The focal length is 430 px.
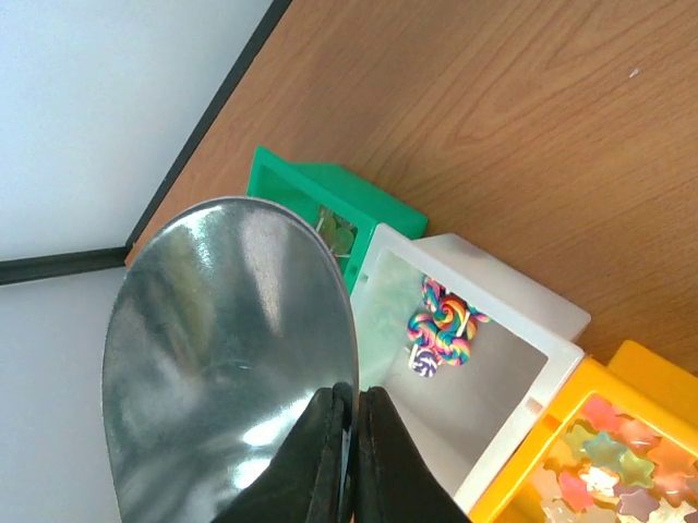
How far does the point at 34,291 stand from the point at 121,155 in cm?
32.1

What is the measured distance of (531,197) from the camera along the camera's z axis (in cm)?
25.9

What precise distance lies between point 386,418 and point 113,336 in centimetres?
9.5

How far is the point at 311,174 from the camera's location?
0.300 meters

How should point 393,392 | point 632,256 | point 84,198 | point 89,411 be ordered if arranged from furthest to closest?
point 89,411 → point 84,198 → point 393,392 → point 632,256

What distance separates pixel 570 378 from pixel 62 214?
2.158ft

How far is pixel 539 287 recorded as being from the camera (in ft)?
0.834

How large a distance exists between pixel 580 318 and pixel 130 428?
224mm

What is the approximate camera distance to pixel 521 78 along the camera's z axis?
25.2 cm

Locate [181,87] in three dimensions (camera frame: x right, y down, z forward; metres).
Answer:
(-0.185, -0.190, 0.466)

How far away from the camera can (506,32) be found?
0.254 metres

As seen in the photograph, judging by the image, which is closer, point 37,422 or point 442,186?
point 442,186

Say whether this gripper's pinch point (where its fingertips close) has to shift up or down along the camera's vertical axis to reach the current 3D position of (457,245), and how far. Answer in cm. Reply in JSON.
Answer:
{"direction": "up", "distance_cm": 4.3}

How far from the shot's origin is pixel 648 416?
0.537ft

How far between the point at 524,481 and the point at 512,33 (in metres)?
0.247

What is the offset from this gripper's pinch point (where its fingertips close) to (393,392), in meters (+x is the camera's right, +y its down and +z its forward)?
(0.035, 0.076, 0.261)

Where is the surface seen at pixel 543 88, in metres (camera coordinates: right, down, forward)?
(0.112, -0.099, 0.245)

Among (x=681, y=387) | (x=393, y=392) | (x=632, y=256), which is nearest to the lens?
(x=681, y=387)

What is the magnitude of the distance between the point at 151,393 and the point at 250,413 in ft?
0.099

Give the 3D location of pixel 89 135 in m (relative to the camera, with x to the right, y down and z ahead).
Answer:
(-0.292, -0.141, 0.475)

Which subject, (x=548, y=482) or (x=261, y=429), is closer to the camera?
(x=261, y=429)

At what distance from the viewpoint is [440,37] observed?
0.283 m

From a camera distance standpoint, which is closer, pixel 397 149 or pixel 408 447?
pixel 408 447

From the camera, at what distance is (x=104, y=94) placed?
1.409ft

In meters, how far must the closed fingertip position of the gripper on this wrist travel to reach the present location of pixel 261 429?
0.046

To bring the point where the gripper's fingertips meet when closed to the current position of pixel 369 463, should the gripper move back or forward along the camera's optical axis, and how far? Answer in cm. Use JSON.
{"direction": "back", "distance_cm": 2.9}

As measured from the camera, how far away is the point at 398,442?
67 mm
